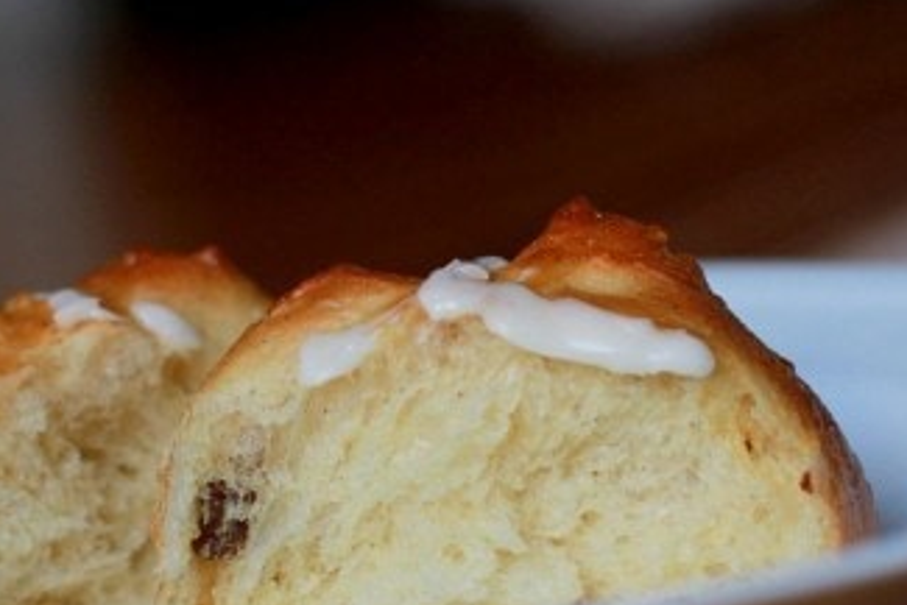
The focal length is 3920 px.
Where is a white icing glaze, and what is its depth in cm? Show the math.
Pixel: (562, 324)
Edges: (422, 285), (710, 366)
Apparent size = sqrt((710 - 422)**2 + (366 - 285)**2) = 299 px
True size ~ 2.8 cm
Depth = focal length * true size / apparent size = 3920 * 2.8 / 299 = 36.7 cm
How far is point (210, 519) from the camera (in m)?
0.38
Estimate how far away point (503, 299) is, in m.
0.36
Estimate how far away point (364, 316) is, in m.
0.38
